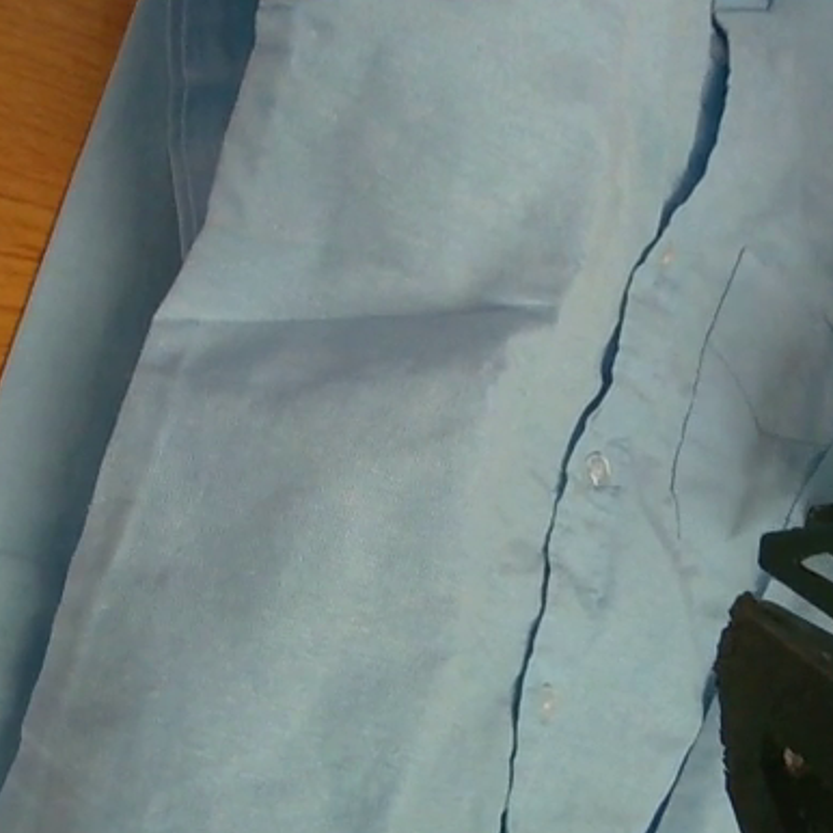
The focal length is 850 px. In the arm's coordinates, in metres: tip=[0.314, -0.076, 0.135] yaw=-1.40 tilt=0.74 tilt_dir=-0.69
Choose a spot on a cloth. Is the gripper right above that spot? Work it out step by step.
Cloth: pixel (555, 154)
Where the gripper would land: (13, 508)
Error right in the image: about 0.116 m
Error up in the image: about 0.086 m
Image right, in the arm's axes = (cos(yaw), sin(yaw)) = (cos(-1.40), sin(-1.40)) = (0.170, -0.985)
Image up, in the arm's axes = (-sin(yaw), cos(yaw)) = (0.985, 0.170)
Move = error right * image right + error up * image up = 0.116 * (0.170, -0.985) + 0.086 * (0.985, 0.170) = (0.104, -0.100) m
Target = tip + move = (0.314, -0.076) + (0.104, -0.100) = (0.418, -0.176) m
Length of the move = sqrt(0.104^2 + (-0.100)^2) = 0.144 m
Lined up (within 0.02 m)? 0.144 >= 0.02, so no
